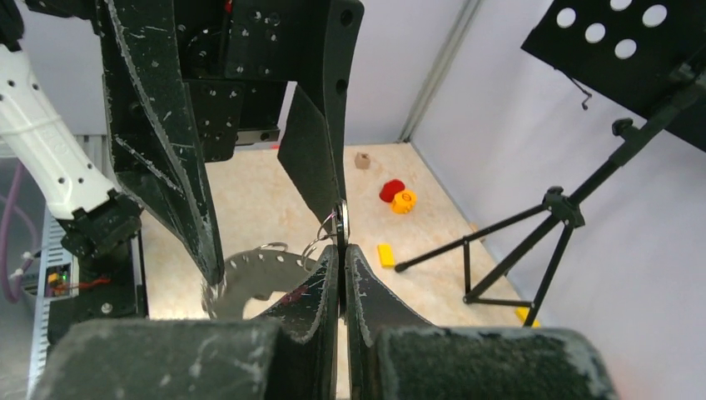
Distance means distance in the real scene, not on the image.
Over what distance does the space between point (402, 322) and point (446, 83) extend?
3.157 feet

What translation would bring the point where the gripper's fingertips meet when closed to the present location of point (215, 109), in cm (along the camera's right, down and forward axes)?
(-6.4, -6.6, 2.9)

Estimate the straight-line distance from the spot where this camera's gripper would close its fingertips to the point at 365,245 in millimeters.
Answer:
608

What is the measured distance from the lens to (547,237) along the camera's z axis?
75.1 centimetres

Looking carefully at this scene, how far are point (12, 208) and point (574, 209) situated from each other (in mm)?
874

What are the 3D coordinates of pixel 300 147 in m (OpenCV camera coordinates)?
(-0.029, -0.030, 0.200)

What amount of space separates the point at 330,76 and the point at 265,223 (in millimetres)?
569

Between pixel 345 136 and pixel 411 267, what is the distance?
0.44 meters

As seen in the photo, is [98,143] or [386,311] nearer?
[386,311]

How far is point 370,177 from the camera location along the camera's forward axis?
0.90m

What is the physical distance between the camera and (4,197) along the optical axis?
1.921ft

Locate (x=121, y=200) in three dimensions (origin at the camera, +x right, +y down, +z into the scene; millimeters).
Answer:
(-313, -3, 480)

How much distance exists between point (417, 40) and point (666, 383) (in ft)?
2.73

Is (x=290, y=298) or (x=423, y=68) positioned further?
(x=423, y=68)

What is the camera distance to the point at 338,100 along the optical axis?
0.597ft

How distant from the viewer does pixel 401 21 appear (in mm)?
805

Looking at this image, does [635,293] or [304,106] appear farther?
[635,293]

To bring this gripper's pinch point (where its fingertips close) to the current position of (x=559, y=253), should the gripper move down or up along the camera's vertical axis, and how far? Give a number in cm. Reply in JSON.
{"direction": "down", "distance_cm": 5.9}

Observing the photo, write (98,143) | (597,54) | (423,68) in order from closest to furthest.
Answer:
(597,54) → (98,143) → (423,68)

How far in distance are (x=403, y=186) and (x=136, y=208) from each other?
1.836 feet

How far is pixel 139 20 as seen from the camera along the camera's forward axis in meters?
0.12

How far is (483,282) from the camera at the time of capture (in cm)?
68.9

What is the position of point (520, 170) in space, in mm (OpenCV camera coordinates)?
(373, -71, 798)

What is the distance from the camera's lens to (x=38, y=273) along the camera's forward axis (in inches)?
20.66

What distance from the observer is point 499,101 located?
2.694 ft

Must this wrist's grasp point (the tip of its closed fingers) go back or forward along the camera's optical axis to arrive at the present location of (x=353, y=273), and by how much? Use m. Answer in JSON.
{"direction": "back", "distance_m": 0.041}

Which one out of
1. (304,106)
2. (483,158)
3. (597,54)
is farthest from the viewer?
(483,158)
